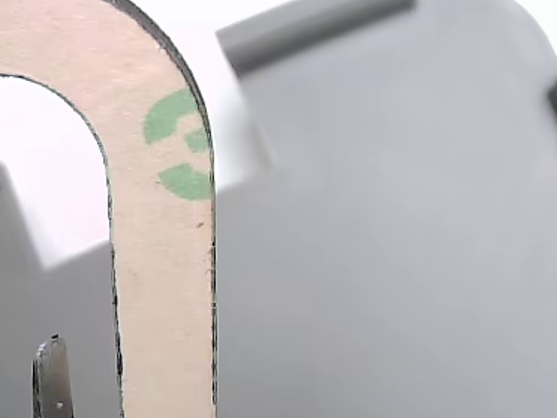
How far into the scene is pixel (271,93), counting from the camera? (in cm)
28.9 centimeters
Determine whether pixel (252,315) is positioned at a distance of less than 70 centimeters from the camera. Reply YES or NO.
YES
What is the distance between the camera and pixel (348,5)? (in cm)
27.4 centimeters
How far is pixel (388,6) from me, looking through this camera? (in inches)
10.9 inches
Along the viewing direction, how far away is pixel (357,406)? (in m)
0.277 meters
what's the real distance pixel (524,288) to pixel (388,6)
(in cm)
8.5 centimeters
